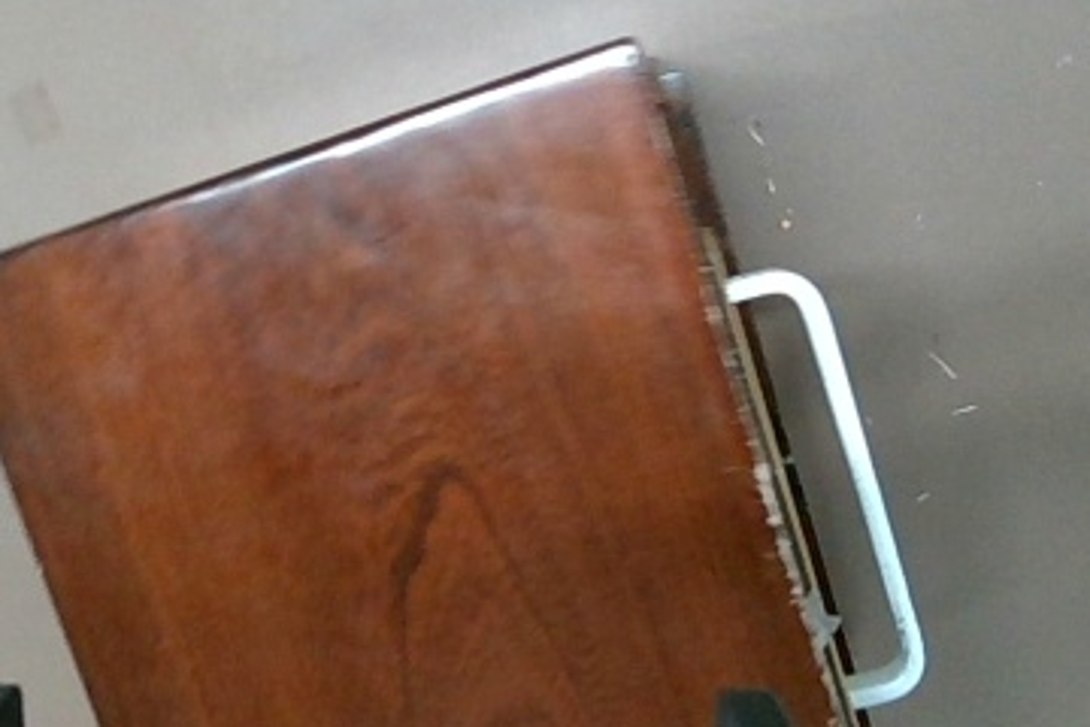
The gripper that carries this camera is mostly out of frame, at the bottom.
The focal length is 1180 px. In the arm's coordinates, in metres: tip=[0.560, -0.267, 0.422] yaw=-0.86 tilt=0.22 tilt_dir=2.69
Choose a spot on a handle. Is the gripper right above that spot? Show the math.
Handle: pixel (858, 471)
Spot straight below the gripper: (551, 349)
Offset right in the picture: about 0.104 m
Offset up in the picture: about -0.055 m
Picture right, in the arm's axes = (cos(yaw), sin(yaw)) = (cos(-0.86), sin(-0.86)) = (0.652, -0.758)
Picture up, in the arm's axes = (-sin(yaw), cos(yaw)) = (0.758, 0.652)
Move = offset right * picture right + offset up * picture up = 0.104 * (0.652, -0.758) + (-0.055) * (0.758, 0.652) = (0.026, -0.115) m
New position = tip + move = (0.560, -0.267) + (0.026, -0.115) = (0.586, -0.382) m
Distance to move = sqrt(0.026^2 + (-0.115)^2) = 0.118 m
Lined up (within 0.02 m)? 0.118 >= 0.02, so no
